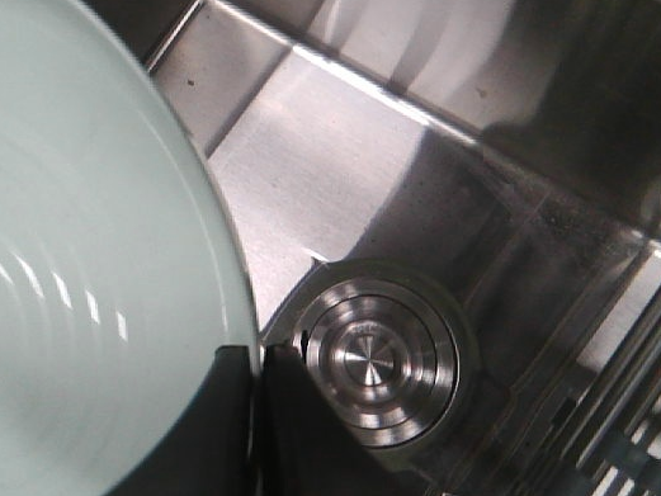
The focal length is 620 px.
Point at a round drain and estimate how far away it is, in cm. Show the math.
Pixel: (385, 340)
Endpoints: (314, 272), (449, 414)
Span in the image = √((449 - 314)² + (414 - 272)²) = 196 px
Actual span ≈ 12.5 cm
Distance from the camera = focal length · actual span / span in the image = 620 · 12.5 / 196 = 39.5 cm
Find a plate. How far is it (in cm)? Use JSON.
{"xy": [52, 287], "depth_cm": 14.4}
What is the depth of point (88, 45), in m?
0.132
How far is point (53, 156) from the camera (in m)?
0.141
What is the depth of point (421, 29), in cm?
38.9
